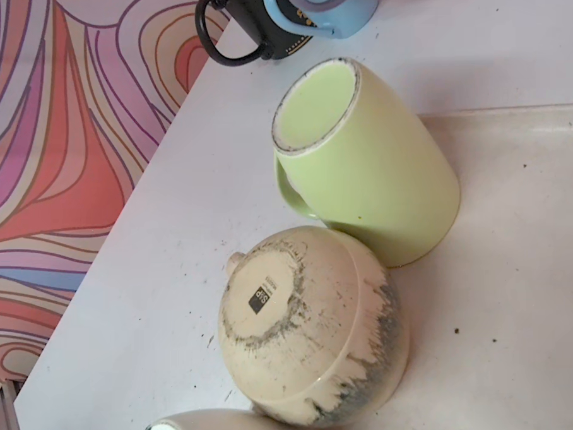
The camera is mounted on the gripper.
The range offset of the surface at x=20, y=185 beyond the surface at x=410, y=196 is 38 cm.
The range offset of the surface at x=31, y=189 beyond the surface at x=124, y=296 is 11 cm.
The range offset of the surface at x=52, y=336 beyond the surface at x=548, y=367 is 40 cm.
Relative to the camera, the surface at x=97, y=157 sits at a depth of 66 cm.
